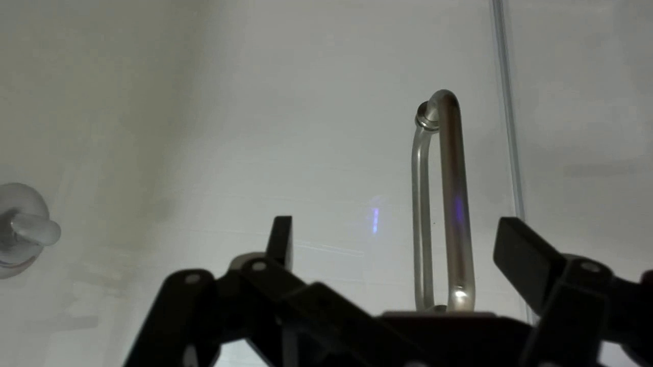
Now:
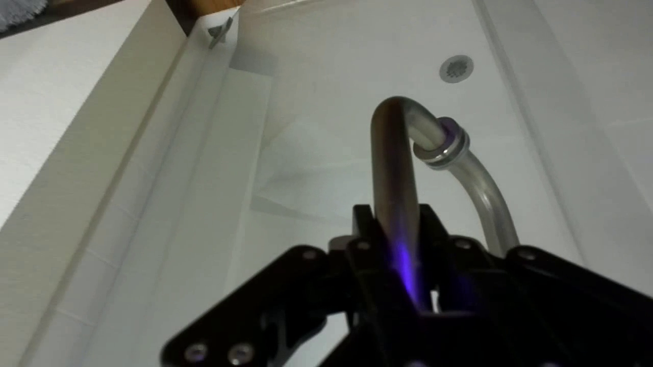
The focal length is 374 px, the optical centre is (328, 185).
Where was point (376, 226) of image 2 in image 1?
on the gripper
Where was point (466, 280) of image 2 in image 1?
on the gripper
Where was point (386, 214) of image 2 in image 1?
moved
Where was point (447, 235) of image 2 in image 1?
on the gripper
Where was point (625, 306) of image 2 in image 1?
on the gripper
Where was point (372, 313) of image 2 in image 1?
on the gripper
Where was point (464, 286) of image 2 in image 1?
on the gripper
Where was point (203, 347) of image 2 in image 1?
on the gripper
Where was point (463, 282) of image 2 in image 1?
on the gripper
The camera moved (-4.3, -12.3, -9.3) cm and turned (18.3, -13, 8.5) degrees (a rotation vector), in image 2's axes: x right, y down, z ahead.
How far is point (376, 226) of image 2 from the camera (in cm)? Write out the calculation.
In image 1: it moves with the camera, so can't triangulate
Depth ~ 14.3 cm
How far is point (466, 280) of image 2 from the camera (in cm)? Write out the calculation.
In image 1: it moves with the camera, so can't triangulate
Depth ~ 10.6 cm
